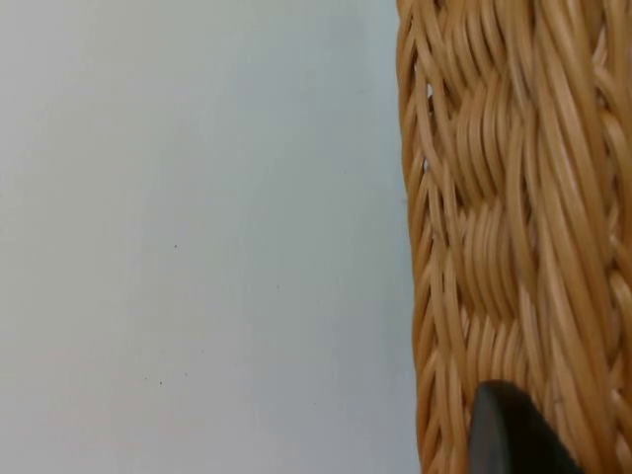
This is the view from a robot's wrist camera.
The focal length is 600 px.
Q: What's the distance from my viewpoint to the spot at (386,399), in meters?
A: That's 0.322 m.
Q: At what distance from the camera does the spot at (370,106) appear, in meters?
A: It's about 0.360 m away.
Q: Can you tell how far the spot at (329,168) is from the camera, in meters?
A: Estimated at 0.335 m.
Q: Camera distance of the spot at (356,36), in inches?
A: The depth is 14.4 in.
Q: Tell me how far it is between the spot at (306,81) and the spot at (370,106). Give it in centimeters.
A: It's about 4.4 cm.
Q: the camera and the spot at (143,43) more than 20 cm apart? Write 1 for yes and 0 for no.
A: 1
